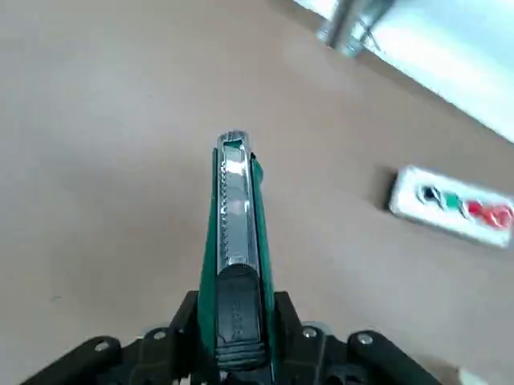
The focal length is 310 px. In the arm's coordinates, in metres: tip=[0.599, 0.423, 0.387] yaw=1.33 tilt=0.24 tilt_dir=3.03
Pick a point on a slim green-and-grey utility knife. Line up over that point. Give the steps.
Slim green-and-grey utility knife: at (239, 232)
Where the gripper would land: (241, 302)
Offset right in the picture: about -0.001 m
Offset up in the picture: about 0.035 m
Picture right, in the arm's axes = (cos(yaw), sin(yaw)) = (cos(1.33), sin(1.33)) = (0.238, 0.971)
Picture up, in the arm's axes = (-sin(yaw), cos(yaw)) = (-0.971, 0.238)
Move = offset right * picture right + offset up * picture up = -0.001 * (0.238, 0.971) + 0.035 * (-0.971, 0.238) = (-0.034, 0.007) m
New position = tip + move = (0.599, 0.423) + (-0.034, 0.007) = (0.565, 0.430) m
Length of the move = sqrt((-0.034)^2 + 0.007^2) = 0.035 m
Lined up to begin with (within 0.02 m)? 0.035 >= 0.02, so no
